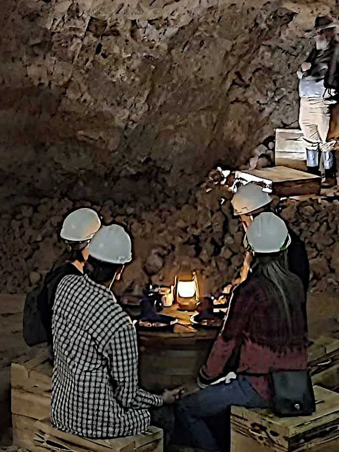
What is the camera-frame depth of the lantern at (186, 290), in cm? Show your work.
Edges: (186, 270), (186, 310)
Physical size parallel to the image plane ≈ 25.8 cm
Apparent size = 310 − 270 = 40 px
Focal length ≈ 880 px
Depth = focal length × physical size ÷ apparent size = 880 × 25.8 ÷ 40 = 567.6 cm
